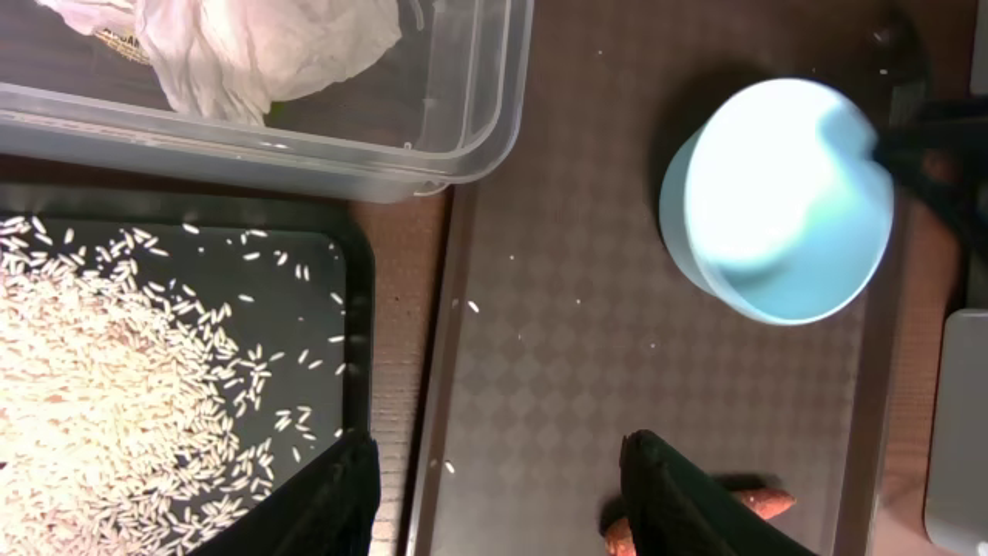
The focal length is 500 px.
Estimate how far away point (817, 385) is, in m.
0.319
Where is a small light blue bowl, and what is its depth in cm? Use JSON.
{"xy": [778, 201], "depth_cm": 27.8}
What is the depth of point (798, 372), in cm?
31.4
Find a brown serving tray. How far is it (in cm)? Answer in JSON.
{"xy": [619, 340], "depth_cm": 27.4}
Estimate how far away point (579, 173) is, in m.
0.264
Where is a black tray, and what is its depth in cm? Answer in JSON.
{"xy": [358, 309], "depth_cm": 23.0}
